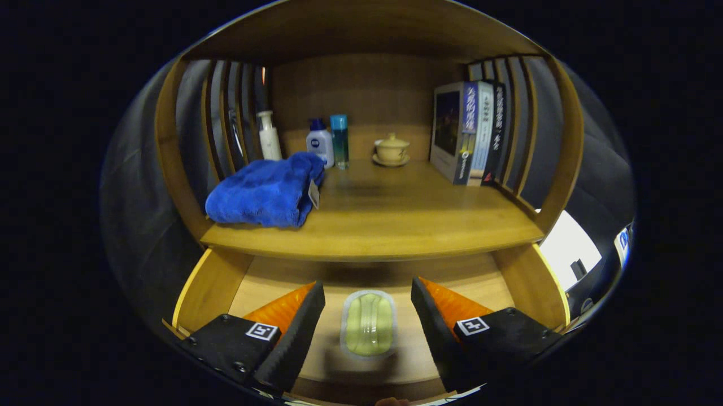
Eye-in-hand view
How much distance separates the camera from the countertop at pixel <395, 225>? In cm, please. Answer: ~22.2 centimeters.
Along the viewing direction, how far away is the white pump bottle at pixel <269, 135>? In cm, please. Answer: ~33.1 centimeters.
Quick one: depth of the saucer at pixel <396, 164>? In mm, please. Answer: ~387 millimeters.
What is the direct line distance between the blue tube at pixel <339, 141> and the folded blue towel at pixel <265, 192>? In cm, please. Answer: ~22.5 centimeters.
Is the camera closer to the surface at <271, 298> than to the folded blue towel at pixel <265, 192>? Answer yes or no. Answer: No.
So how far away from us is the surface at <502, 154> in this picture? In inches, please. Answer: ~10.5 inches.
